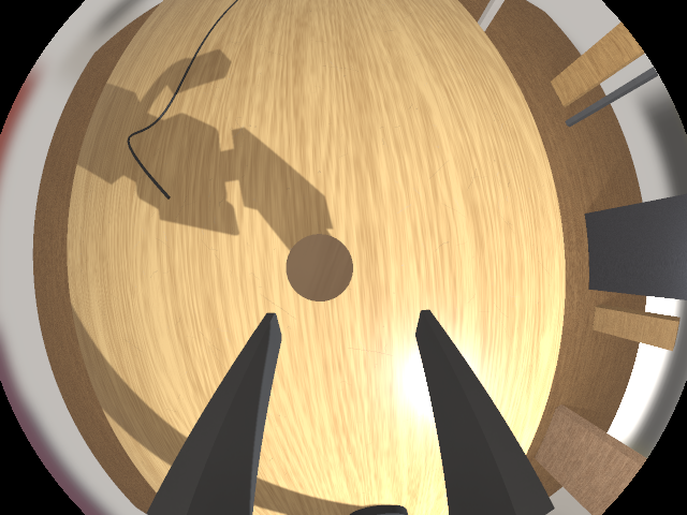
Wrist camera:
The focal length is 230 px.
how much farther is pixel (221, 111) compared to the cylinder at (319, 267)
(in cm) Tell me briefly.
How much farther pixel (221, 111) is than the cylinder at (319, 267) from the camera: 7.0 centimeters.

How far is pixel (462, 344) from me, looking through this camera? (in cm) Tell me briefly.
The camera sees pixel (462, 344) at a depth of 17.7 centimeters.

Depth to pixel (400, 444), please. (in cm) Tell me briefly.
The distance between the lens and pixel (400, 444) is 17.6 centimeters.

